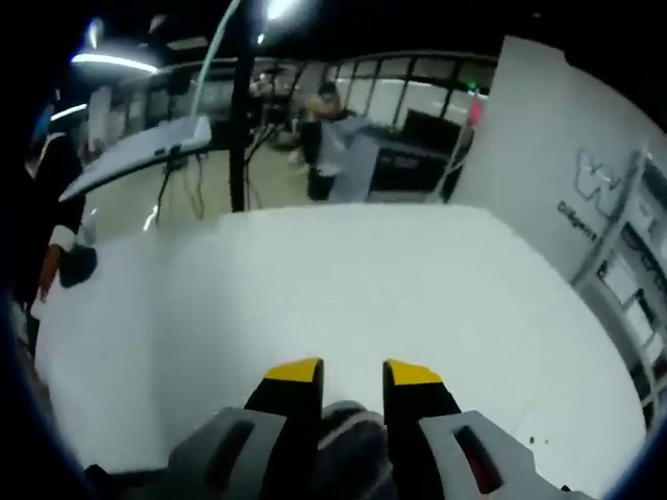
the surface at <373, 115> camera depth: 378.1 cm
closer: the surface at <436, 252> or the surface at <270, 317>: The surface at <270, 317>
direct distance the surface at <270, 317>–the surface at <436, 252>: 28.1 cm
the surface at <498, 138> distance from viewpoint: 160.4 cm
